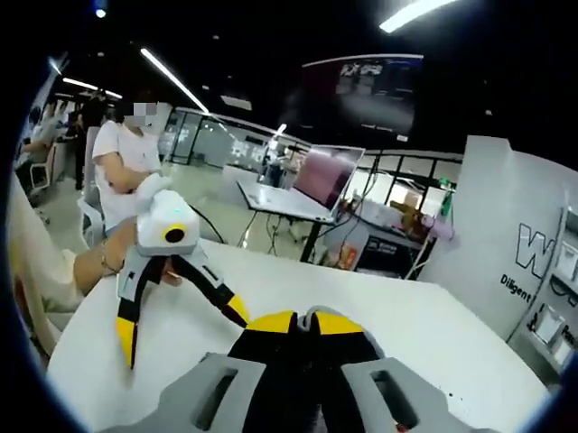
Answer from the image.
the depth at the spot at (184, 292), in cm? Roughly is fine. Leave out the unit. 25
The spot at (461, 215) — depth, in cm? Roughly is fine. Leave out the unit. 181
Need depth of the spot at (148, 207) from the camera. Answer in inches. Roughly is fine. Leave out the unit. 6
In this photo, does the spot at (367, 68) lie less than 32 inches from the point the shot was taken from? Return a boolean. True
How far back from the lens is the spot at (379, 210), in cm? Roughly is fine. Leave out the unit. 207
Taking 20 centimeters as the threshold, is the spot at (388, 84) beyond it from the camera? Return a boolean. True
